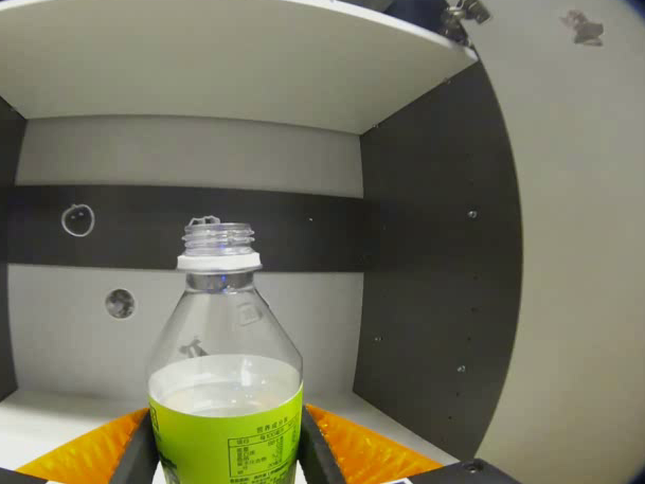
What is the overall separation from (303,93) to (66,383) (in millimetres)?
525

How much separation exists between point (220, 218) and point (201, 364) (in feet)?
1.110

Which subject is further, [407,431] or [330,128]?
[330,128]

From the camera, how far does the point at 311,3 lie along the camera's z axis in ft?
0.691

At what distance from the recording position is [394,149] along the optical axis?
433 mm

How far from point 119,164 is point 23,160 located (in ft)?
0.474

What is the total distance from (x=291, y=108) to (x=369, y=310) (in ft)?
1.071

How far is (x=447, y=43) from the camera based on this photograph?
26.5 cm

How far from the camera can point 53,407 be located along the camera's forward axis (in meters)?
0.275

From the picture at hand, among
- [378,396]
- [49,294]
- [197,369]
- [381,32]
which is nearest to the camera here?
[197,369]

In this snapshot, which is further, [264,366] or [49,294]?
[49,294]

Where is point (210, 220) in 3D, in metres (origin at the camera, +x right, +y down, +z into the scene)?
(-0.140, -0.031, 0.409)

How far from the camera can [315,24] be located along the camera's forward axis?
0.239 metres

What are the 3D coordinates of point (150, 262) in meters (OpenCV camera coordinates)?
(-0.208, 0.028, 0.374)

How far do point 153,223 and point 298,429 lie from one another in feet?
1.151

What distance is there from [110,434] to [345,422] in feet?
0.309

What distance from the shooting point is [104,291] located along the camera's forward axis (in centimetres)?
34.7

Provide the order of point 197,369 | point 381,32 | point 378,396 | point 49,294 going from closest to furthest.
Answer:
point 197,369
point 381,32
point 49,294
point 378,396

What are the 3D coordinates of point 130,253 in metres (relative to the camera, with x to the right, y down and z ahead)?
(-0.232, 0.016, 0.364)

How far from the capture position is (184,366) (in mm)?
97

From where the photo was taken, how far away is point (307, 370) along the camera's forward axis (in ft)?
1.468

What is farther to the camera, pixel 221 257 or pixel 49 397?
pixel 49 397

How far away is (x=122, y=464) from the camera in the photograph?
7.3 centimetres
